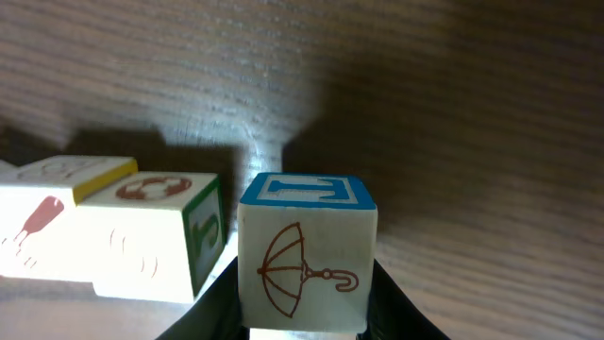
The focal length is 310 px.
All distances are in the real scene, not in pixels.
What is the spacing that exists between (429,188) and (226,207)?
6.9cm

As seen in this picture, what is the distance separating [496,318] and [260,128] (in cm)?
11.0

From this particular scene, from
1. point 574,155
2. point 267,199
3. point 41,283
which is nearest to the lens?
point 267,199

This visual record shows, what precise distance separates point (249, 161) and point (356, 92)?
1.61 inches

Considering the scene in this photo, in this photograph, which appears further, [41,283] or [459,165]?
[41,283]

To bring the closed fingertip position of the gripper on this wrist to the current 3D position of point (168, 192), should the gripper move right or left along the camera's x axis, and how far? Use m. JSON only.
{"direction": "left", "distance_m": 0.038}

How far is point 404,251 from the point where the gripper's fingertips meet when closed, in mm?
40

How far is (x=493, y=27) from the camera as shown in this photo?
84mm

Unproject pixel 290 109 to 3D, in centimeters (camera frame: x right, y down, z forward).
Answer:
(-0.3, -1.9, 9.6)

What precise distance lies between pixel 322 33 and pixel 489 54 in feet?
0.157

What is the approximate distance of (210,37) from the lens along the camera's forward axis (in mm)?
92

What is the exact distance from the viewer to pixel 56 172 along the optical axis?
0.298 feet

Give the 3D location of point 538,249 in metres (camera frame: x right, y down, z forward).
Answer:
(0.081, 0.027, 0.102)

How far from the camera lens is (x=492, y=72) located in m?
0.087

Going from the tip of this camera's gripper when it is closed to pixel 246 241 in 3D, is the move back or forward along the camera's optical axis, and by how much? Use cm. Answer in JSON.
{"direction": "back", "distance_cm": 2.5}

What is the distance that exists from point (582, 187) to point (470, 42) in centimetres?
5.9

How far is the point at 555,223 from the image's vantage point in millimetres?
99

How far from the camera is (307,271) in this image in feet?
0.232

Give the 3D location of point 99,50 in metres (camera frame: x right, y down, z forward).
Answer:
(-0.063, -0.037, 0.096)

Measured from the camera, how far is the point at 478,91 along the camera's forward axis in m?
0.089

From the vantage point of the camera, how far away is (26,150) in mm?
109

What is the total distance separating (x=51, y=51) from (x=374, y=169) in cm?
11.1

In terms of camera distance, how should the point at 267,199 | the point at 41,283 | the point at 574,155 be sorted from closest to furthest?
the point at 267,199 → the point at 574,155 → the point at 41,283

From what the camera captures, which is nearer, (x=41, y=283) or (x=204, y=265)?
(x=204, y=265)

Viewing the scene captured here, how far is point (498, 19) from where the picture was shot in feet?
0.273

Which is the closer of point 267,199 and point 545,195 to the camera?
point 267,199

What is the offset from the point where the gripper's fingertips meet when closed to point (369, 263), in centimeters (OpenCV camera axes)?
(1.7, -1.3, -2.3)
